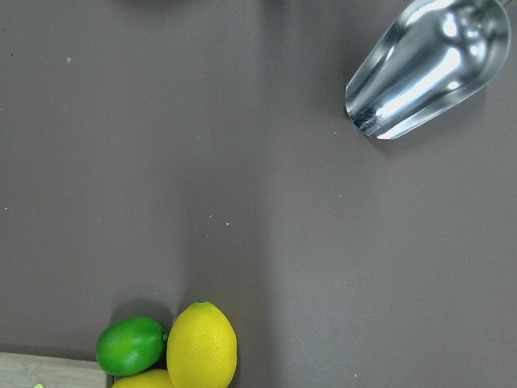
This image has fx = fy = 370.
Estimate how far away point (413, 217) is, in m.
0.37
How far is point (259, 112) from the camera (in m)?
0.39
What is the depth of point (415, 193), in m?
0.37
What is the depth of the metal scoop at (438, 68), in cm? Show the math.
Actual span ≈ 9.4 cm
Edge pixels: (393, 23), (467, 97)
Span in the image = √((467 − 393)² + (97 − 23)²) = 105 px
Depth = focal length × actual span ÷ span in the image = 370 × 9.4 ÷ 105 = 33.1 cm
